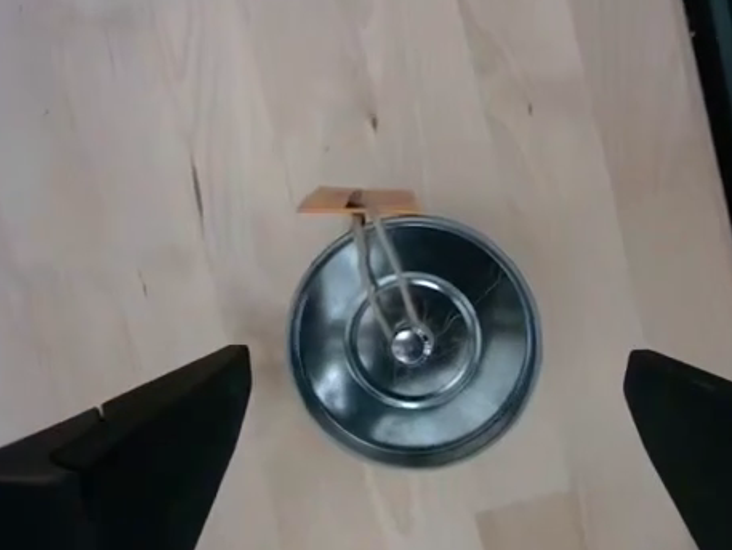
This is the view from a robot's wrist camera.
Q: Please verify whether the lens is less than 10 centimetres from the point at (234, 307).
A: No
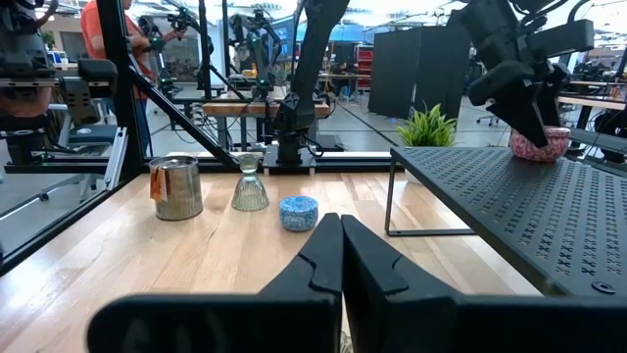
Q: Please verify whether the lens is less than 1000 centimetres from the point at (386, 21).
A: Yes
